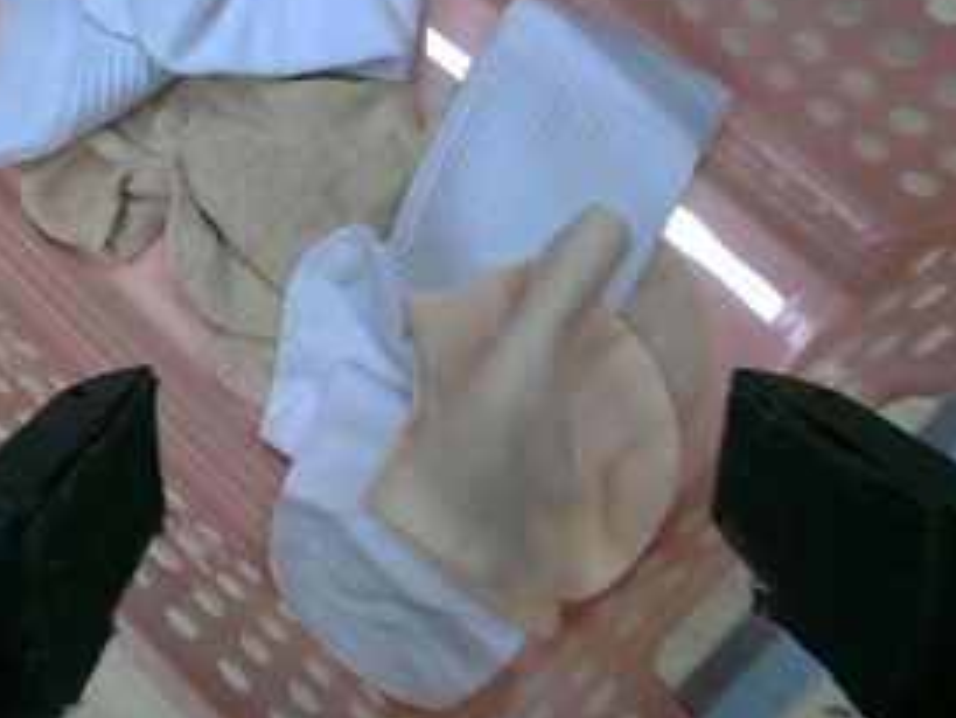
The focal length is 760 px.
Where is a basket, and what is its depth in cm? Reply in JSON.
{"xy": [894, 232], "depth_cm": 20.8}
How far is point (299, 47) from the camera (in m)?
0.213
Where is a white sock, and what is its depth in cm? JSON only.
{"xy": [250, 8], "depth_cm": 21.5}
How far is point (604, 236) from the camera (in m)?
0.157
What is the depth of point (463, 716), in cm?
20.7
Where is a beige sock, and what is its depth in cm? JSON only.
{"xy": [523, 485], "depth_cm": 16.2}
